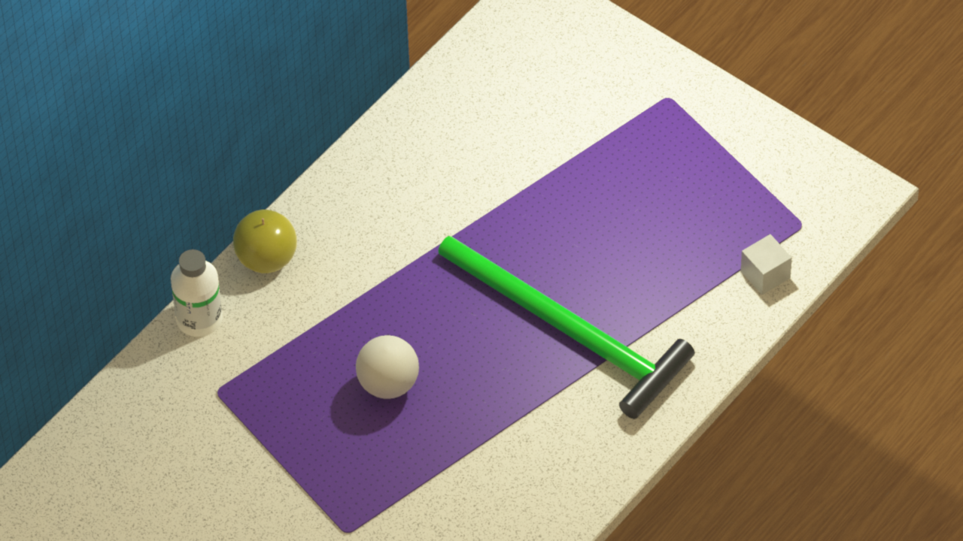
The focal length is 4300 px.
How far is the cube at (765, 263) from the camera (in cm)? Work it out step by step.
Actual size: about 5.6 cm
Endpoints: (745, 276), (786, 252)
Size in pixels = sqrt((786 - 745)^2 + (276 - 252)^2) = 48 px
Distance from the camera = focal length * actual size / size in pixels = 4300 * 5.6 / 48 = 501.7 cm
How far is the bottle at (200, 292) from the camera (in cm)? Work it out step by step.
Actual size: about 5.2 cm
Endpoints: (173, 295), (219, 290)
Size in pixels = sqrt((219 - 173)^2 + (295 - 290)^2) = 46 px
Distance from the camera = focal length * actual size / size in pixels = 4300 * 5.2 / 46 = 486.1 cm
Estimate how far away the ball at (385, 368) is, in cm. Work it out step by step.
Actual size: about 7.1 cm
Endpoints: (365, 389), (409, 345)
Size in pixels = sqrt((409 - 365)^2 + (389 - 345)^2) = 62 px
Distance from the camera = focal length * actual size / size in pixels = 4300 * 7.1 / 62 = 492.4 cm
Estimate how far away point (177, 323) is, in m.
4.990
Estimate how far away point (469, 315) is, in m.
4.990
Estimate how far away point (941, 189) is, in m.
6.132
